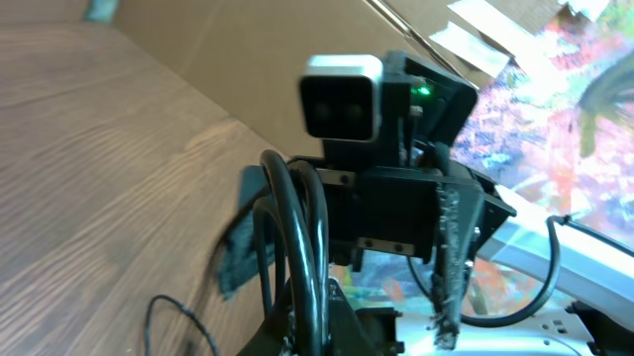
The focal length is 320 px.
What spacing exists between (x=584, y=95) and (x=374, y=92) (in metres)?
0.844

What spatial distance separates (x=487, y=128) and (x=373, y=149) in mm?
739

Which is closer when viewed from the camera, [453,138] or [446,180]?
[446,180]

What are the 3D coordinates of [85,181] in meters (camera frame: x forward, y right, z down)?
(0.463, -0.337, 0.004)

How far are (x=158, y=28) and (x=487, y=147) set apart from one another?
89.4cm

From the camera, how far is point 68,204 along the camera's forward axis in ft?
1.393

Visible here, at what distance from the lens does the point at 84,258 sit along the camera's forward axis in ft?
1.282

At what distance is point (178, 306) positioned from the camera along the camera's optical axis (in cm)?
42.4

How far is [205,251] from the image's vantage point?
51.1 centimetres

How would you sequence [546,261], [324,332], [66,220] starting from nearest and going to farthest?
[324,332] < [546,261] < [66,220]

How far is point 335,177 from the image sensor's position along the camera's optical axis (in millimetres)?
208

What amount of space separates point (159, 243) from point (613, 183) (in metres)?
1.073

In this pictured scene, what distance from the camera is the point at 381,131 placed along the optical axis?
193 millimetres

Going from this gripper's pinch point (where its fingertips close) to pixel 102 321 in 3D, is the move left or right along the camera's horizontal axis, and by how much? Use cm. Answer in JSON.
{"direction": "left", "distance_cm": 24.0}

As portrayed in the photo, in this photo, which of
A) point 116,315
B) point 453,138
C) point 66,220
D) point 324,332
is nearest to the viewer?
point 324,332

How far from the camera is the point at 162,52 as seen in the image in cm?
81.8

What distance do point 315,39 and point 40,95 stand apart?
1.772 feet

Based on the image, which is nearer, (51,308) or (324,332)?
(324,332)

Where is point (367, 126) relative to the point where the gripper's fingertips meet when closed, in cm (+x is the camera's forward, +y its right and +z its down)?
(8.2, 2.8, -6.3)

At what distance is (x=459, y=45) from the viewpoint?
72.1 cm

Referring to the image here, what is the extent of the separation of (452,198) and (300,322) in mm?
125

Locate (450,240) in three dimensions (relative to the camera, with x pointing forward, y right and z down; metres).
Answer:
(0.147, 0.061, 0.029)

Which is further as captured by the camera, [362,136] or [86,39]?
[86,39]

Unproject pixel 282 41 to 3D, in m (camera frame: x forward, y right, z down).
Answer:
(0.766, -0.084, -0.328)

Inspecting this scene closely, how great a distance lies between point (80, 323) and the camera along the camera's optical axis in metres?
0.343

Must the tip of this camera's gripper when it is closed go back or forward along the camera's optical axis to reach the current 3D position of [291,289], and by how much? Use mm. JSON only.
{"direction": "back", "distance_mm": 23}

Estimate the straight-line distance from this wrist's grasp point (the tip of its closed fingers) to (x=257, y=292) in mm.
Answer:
458
